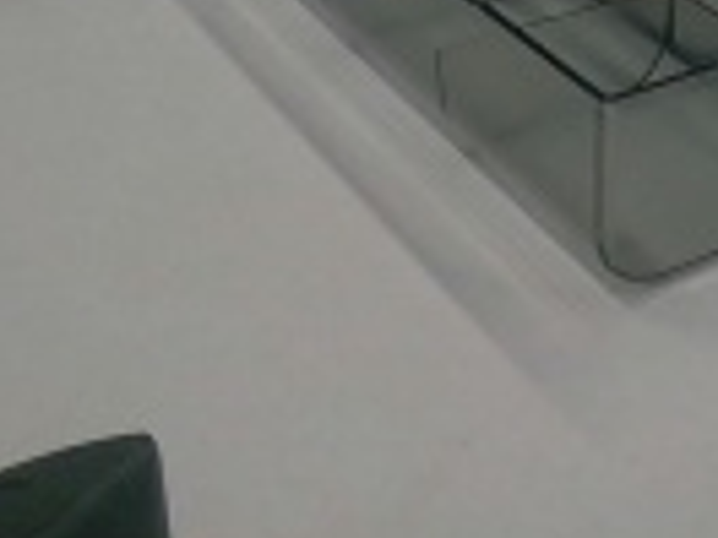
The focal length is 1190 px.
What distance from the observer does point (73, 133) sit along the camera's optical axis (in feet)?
0.945

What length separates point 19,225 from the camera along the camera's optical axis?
26.2cm

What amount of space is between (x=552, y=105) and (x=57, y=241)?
0.105m

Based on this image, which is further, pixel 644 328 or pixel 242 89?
pixel 242 89

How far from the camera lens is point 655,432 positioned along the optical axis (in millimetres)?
197

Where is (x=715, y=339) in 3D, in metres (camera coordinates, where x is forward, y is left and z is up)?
(0.214, -0.066, -0.013)

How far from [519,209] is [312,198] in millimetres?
44

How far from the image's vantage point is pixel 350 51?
30.9 centimetres

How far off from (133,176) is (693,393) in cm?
13.3

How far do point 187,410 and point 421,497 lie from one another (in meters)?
0.046

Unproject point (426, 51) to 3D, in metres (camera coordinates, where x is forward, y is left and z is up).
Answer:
(0.260, -0.016, 0.046)

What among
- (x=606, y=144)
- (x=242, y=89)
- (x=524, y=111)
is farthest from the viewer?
(x=242, y=89)

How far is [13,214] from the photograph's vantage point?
264mm

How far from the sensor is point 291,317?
0.230m

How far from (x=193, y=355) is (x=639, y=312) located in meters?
0.083

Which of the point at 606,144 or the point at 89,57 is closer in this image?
the point at 606,144

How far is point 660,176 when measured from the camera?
213 millimetres

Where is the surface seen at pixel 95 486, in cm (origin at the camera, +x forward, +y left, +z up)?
(8.5, 1.7, -1.5)

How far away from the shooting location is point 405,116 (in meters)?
0.284

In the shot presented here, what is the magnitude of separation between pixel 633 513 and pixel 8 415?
108mm

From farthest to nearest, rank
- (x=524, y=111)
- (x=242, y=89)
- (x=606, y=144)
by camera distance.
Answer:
(x=242, y=89) → (x=524, y=111) → (x=606, y=144)

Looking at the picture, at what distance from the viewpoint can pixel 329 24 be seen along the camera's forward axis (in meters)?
0.317
